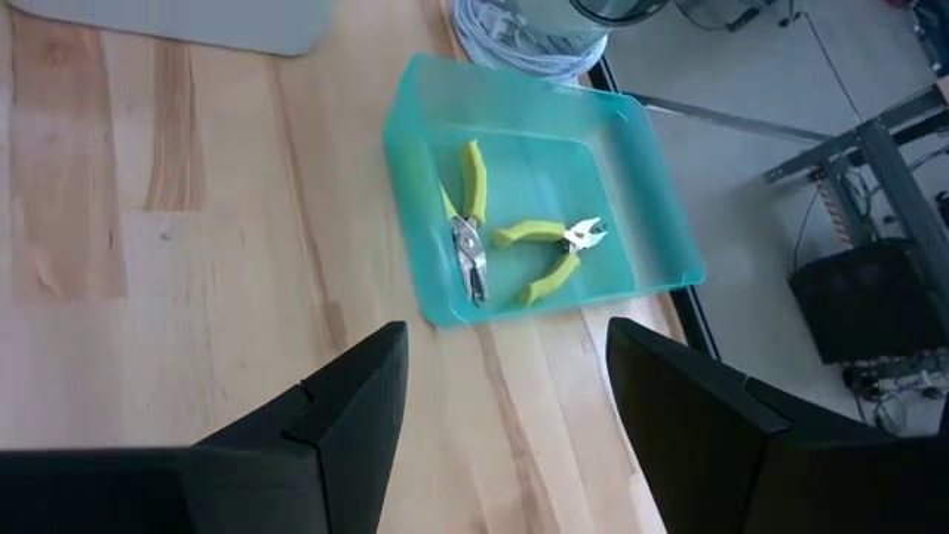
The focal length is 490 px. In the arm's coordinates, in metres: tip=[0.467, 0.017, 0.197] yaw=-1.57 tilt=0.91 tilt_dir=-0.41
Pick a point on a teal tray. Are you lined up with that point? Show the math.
Teal tray: pixel (651, 236)
Spot straight below the gripper: (320, 436)
Offset right in the picture: about 0.280 m
Offset up in the picture: about 0.195 m
Picture right, in the arm's axes = (cos(yaw), sin(yaw)) = (cos(-1.57), sin(-1.57)) = (0.001, -1.000)
Picture up, in the arm's axes = (-sin(yaw), cos(yaw)) = (1.000, 0.001)
Move = offset right * picture right + offset up * picture up = 0.280 * (0.001, -1.000) + 0.195 * (1.000, 0.001) = (0.195, -0.280) m
Target = tip + move = (0.467, 0.017) + (0.195, -0.280) = (0.662, -0.263) m
Length of the move = sqrt(0.195^2 + (-0.280)^2) = 0.341 m
Lined up (within 0.02 m)? 0.341 >= 0.02, so no
